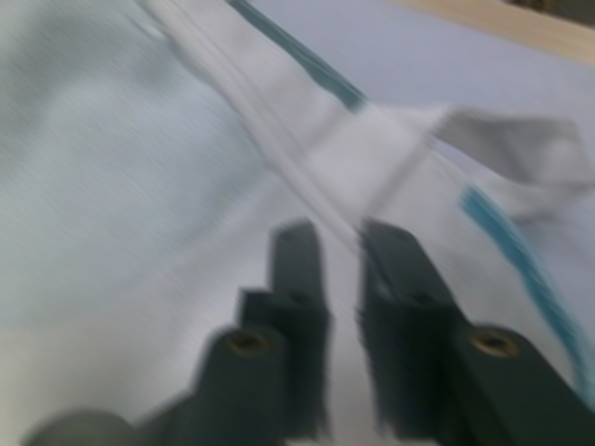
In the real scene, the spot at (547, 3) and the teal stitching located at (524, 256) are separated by 1490 mm, point to point.
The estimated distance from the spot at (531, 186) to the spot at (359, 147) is 76 mm.
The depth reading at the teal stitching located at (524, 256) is 89 mm.
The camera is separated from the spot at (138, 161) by 135 mm.
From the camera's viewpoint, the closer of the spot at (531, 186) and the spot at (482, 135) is the spot at (482, 135).
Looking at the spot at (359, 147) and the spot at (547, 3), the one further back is the spot at (547, 3).
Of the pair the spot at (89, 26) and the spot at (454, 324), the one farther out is the spot at (89, 26).
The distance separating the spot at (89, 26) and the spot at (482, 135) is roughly 106 mm.
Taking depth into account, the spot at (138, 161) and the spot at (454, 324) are 95 mm apart.
